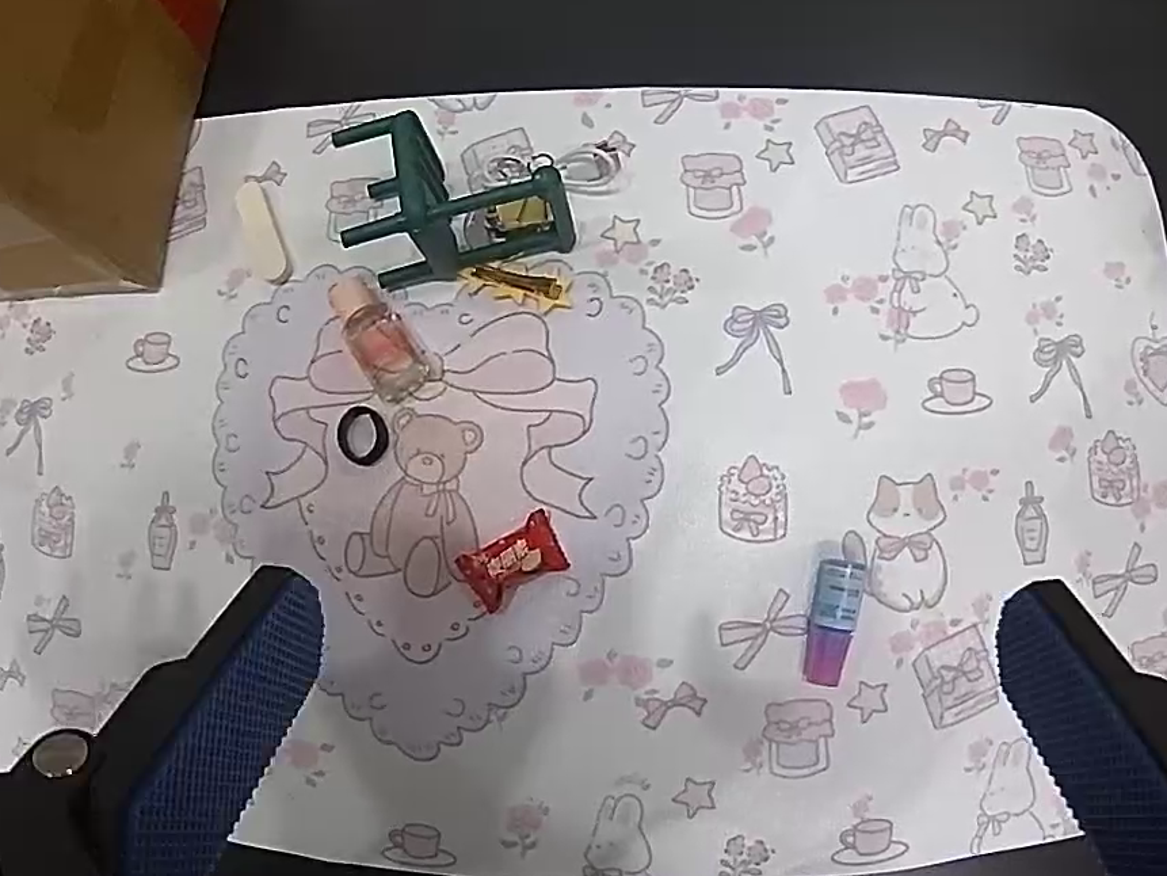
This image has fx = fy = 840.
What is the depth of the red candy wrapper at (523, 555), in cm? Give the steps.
Physical size ≈ 4.5 cm
Opposite edges: (469, 588), (556, 537)
Apparent size = √((556 - 469)² + (588 - 537)²) = 101 px
Depth = focal length · physical size / apparent size = 840 · 4.5 / 101 = 37.4 cm
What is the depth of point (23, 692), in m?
0.339
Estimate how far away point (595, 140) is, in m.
0.427
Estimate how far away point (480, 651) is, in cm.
35.6
